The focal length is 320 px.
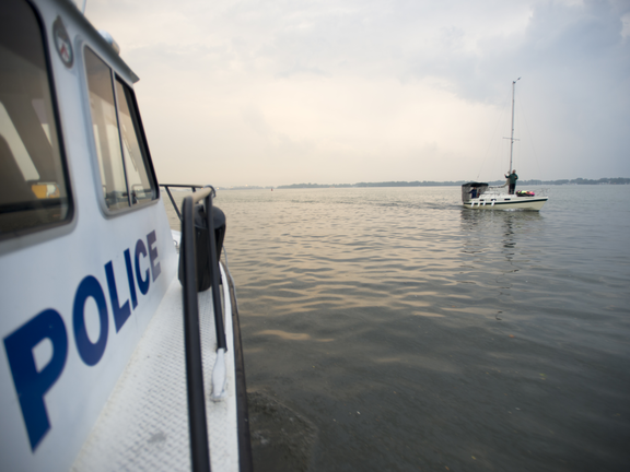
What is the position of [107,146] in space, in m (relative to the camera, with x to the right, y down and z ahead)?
(-1.40, -0.60, 2.16)

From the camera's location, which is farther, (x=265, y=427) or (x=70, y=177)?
(x=265, y=427)

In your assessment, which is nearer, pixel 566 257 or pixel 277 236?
pixel 566 257

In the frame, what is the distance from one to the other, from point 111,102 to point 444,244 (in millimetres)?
8572

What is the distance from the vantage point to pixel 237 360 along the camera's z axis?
6.36 ft

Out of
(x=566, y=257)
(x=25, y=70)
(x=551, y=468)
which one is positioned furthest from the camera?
(x=566, y=257)

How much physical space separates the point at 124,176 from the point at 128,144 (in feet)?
1.78

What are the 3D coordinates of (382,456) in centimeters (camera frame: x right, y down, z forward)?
(45, 148, 211)

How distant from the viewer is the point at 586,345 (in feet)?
11.2

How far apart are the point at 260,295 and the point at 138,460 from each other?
4.00 m

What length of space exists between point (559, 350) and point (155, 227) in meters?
4.22

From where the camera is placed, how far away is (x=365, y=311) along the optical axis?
14.3 ft

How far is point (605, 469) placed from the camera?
2.01 meters

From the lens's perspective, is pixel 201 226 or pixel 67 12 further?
pixel 201 226

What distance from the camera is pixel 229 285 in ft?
10.3

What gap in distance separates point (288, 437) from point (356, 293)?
118 inches

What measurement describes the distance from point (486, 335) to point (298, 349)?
2.19 metres

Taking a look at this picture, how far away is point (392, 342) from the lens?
3.55 meters

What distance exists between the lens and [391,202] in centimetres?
3199

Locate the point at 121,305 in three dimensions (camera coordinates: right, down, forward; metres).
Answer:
(-1.05, 0.38, 1.75)

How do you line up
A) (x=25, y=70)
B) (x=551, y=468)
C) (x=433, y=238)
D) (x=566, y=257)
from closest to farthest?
(x=25, y=70) → (x=551, y=468) → (x=566, y=257) → (x=433, y=238)

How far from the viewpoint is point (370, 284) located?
5486mm

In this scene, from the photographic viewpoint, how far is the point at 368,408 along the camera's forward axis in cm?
255
